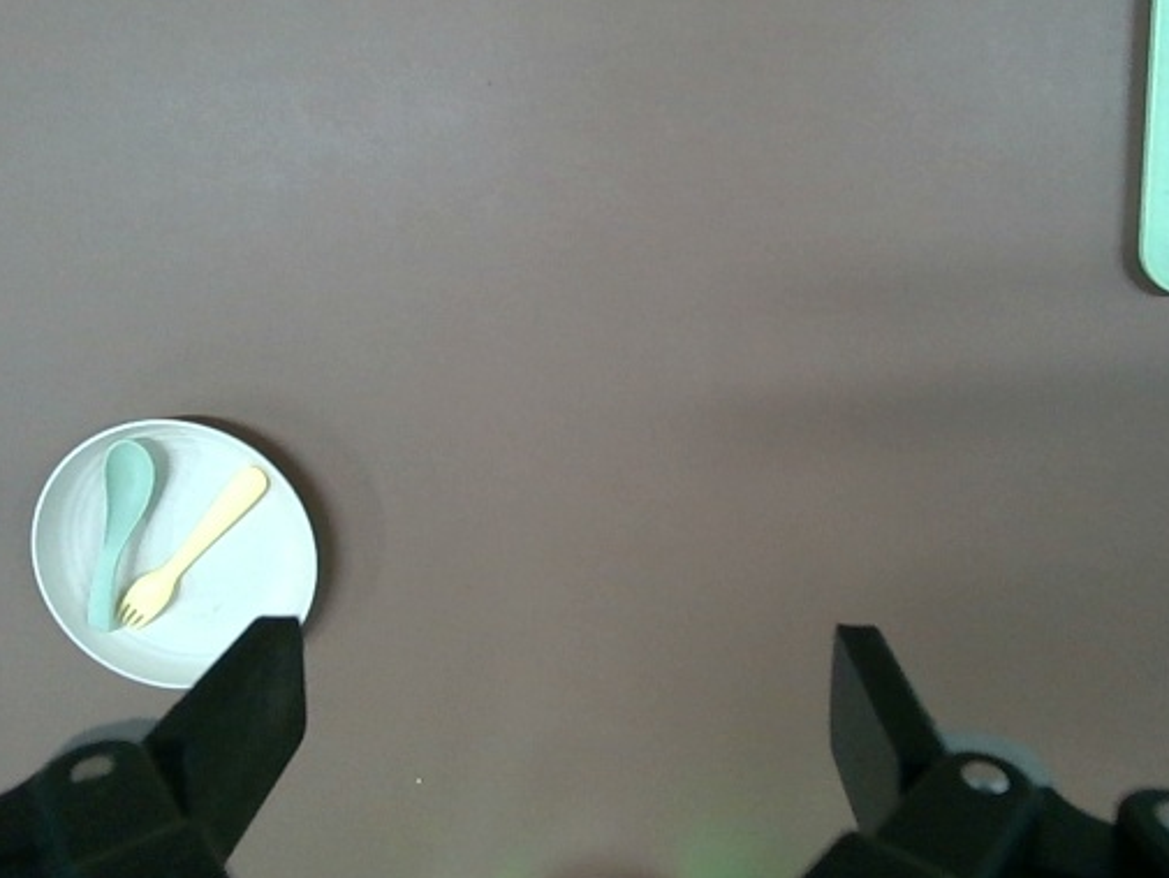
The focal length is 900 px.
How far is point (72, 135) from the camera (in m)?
0.591
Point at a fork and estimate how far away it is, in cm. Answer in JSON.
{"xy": [193, 545], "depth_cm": 63.7}
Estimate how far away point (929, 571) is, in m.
0.644
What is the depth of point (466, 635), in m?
0.655
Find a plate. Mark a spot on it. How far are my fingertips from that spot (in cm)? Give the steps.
Where the fingertips would meet: at (568, 676), depth ≈ 16.4 cm
Plate: at (228, 580), depth ≈ 64.7 cm
Ahead = object depth − fingertip depth = 64.7 − 16.4 = 48.3 cm
Right of the fingertips ≈ -27.7 cm
Down from the fingertips ≈ 11.4 cm
Total distance = √(ahead² + right² + down²) = √(48.3² + (-27.7)² + 11.4²) = 56.8 cm
